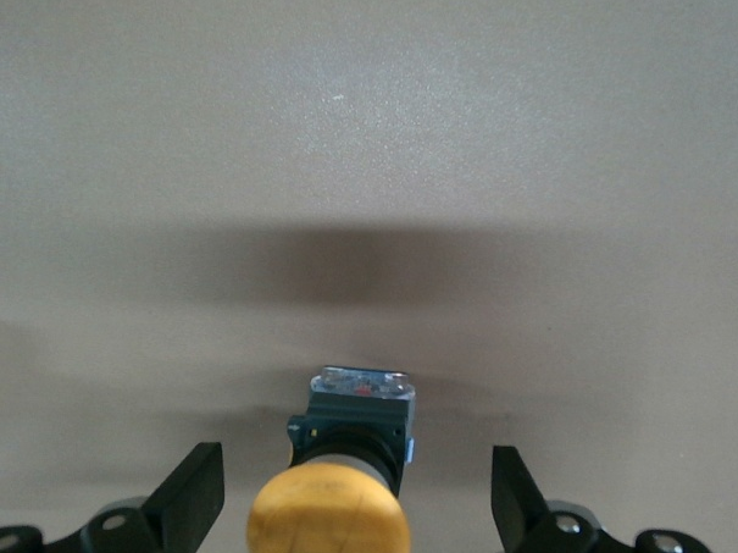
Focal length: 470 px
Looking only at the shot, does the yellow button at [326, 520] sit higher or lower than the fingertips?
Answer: Lower.
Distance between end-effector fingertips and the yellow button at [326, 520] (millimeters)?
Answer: 58 millimeters.
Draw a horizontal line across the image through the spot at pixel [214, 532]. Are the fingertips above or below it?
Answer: Above.
